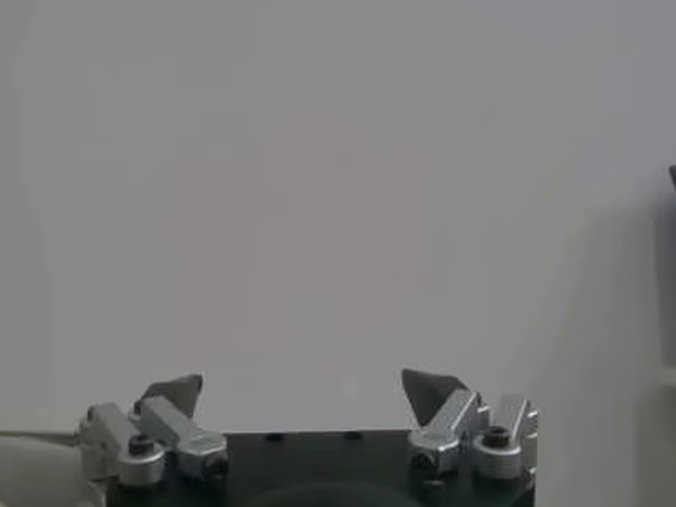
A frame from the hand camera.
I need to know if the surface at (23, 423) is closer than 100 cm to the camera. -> Yep.
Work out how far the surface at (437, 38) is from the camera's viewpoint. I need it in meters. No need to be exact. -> 0.69 m.
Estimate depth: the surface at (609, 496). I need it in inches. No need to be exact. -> 26 in.
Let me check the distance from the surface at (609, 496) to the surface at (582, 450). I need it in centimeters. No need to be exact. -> 6 cm.
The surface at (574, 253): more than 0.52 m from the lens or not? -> Yep.
